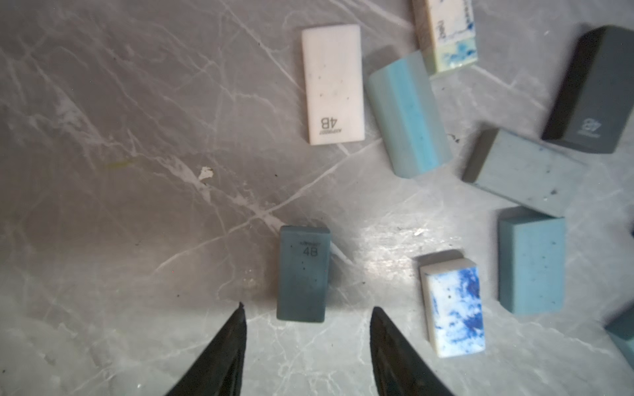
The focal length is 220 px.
<question>real length of the light-blue eraser located at 531,238 in inches?</question>
<answer>Judging from the image, the light-blue eraser located at 531,238 is about 1.8 inches long.</answer>
<question>What's the distance to the light-blue eraser located at 531,238 from the camera position in inches?</question>
<answer>The camera depth at the light-blue eraser located at 531,238 is 4.1 inches.</answer>
<question>How far would I have to move to get from the light blue eraser located at 399,87 to the light-blue eraser located at 531,238 in a straight line in inches?</question>
<answer>Going straight from the light blue eraser located at 399,87 to the light-blue eraser located at 531,238 covers 3.6 inches.</answer>
